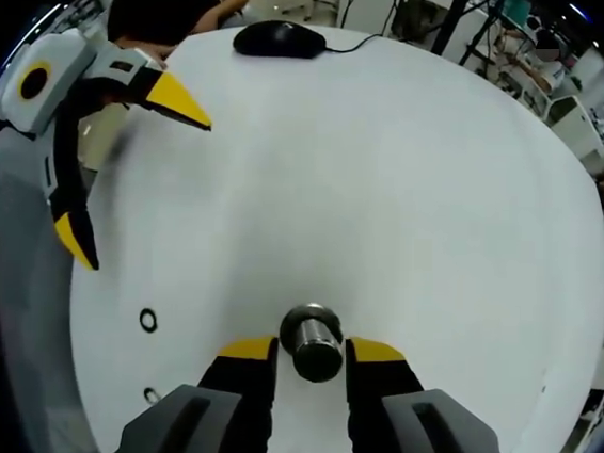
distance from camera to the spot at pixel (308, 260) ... 147 mm
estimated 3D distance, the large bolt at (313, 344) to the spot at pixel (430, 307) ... 110 mm
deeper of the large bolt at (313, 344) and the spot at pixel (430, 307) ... the spot at pixel (430, 307)
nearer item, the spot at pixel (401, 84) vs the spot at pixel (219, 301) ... the spot at pixel (219, 301)
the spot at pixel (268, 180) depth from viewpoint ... 162 mm
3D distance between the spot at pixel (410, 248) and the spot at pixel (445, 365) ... 100 mm
